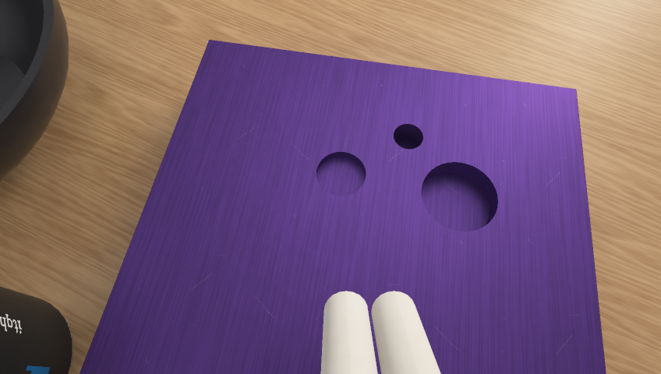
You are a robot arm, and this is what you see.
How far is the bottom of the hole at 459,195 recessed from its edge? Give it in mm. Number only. 12
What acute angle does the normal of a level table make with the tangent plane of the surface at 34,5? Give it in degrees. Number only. 34
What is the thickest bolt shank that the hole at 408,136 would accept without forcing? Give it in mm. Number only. 15
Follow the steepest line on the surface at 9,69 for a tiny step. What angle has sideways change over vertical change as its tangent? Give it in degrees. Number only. 90
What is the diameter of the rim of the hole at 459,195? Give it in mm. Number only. 37
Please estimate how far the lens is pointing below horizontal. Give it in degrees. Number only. 65
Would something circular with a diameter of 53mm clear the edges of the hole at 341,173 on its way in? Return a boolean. false
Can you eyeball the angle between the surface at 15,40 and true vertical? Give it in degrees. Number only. 56
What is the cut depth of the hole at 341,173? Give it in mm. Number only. 6
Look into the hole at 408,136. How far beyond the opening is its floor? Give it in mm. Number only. 14
